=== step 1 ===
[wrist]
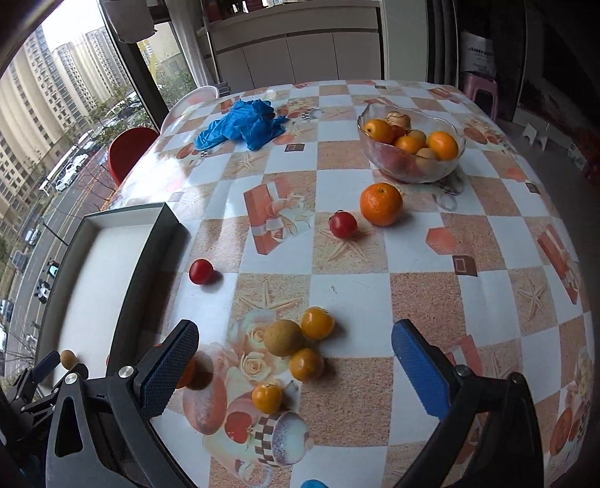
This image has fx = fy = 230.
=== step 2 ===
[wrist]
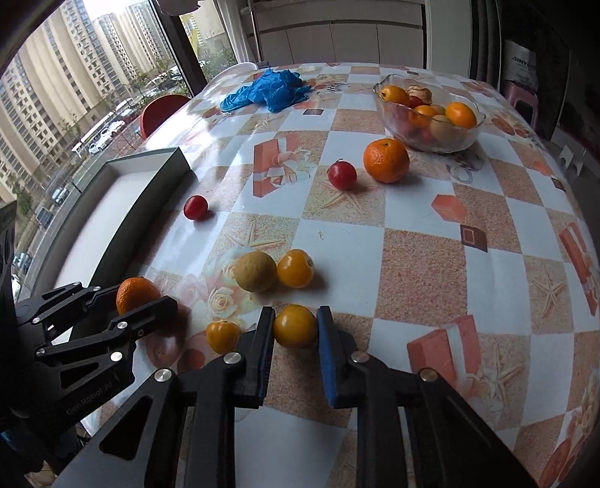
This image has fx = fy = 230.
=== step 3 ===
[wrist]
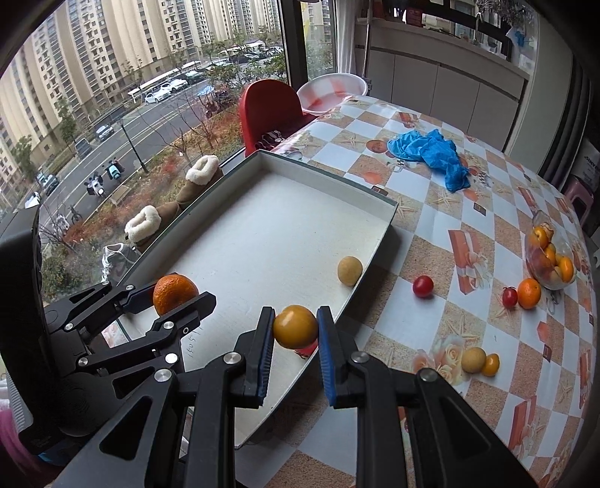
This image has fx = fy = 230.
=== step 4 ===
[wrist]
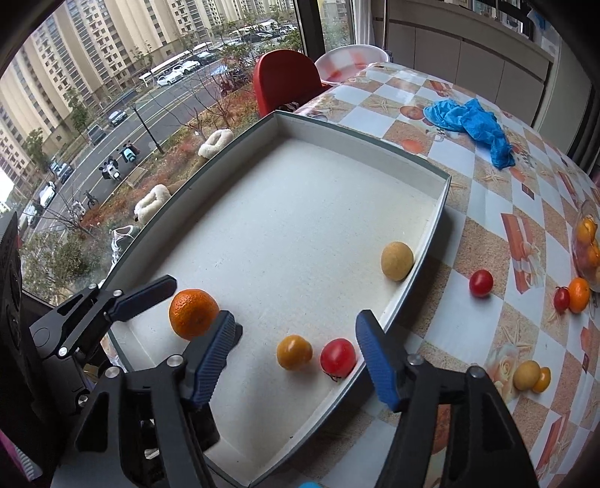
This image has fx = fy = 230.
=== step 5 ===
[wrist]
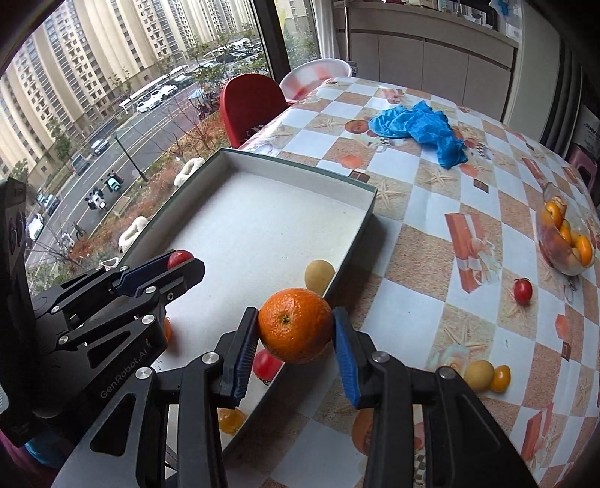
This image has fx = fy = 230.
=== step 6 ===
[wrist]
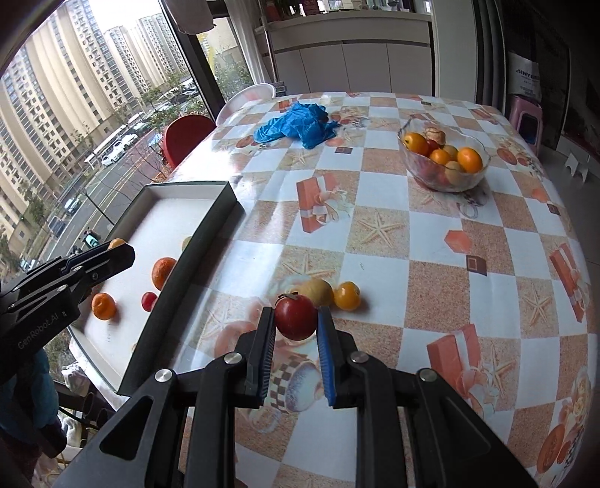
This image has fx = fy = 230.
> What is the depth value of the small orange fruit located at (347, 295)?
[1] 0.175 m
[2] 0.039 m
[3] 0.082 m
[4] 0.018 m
1
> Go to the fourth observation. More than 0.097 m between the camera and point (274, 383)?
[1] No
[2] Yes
2
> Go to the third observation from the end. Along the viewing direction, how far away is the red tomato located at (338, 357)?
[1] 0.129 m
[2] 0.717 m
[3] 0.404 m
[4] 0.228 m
1
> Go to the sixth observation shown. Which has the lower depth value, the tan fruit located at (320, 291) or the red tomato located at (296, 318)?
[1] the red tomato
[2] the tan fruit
1
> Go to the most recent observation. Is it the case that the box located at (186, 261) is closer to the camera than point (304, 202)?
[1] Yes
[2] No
1
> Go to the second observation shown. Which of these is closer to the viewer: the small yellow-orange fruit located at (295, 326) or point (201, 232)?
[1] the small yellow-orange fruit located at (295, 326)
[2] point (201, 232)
1
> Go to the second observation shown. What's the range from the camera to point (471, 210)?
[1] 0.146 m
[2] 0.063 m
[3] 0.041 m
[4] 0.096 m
1
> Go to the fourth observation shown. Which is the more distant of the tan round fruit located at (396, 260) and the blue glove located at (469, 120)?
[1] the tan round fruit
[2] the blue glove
2
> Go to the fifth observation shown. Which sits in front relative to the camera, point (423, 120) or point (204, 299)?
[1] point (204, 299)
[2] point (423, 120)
1
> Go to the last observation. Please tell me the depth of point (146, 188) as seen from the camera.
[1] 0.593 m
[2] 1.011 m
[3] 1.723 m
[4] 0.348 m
4
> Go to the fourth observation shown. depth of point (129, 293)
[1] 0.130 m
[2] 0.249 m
1
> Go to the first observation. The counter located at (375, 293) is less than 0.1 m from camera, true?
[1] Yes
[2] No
2
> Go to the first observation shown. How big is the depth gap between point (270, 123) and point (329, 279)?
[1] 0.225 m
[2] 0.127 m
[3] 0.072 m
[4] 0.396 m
2
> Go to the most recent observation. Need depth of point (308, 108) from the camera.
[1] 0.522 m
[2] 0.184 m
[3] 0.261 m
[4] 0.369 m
4
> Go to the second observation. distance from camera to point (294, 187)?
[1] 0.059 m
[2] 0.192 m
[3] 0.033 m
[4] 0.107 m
2
